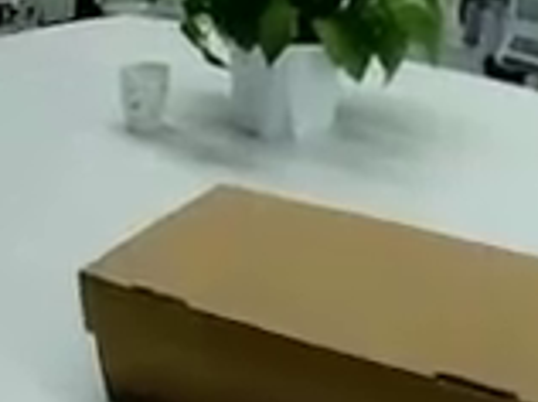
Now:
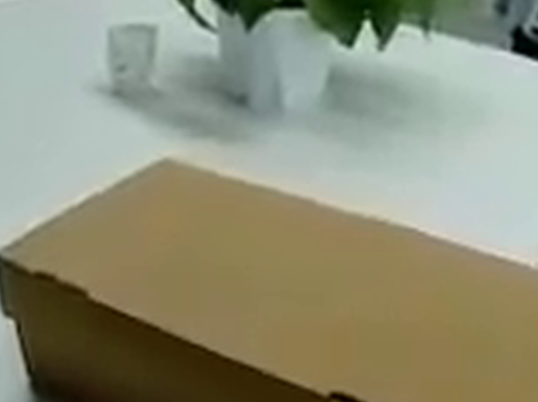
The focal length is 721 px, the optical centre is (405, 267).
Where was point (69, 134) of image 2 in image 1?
[93, 168]
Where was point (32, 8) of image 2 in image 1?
[28, 50]
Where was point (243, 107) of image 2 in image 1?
[255, 139]
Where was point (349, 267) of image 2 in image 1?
[417, 271]
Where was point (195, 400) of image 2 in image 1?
[291, 396]
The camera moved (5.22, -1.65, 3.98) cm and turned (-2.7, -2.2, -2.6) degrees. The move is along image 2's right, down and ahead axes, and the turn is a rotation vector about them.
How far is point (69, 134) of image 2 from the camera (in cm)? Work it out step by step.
In image 1: (93, 168)
Lens distortion: too large to triangulate
Estimated depth ~ 73.2 cm
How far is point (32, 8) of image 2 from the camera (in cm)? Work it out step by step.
In image 1: (28, 50)
Lens distortion: too large to triangulate
Estimated depth ~ 138.5 cm
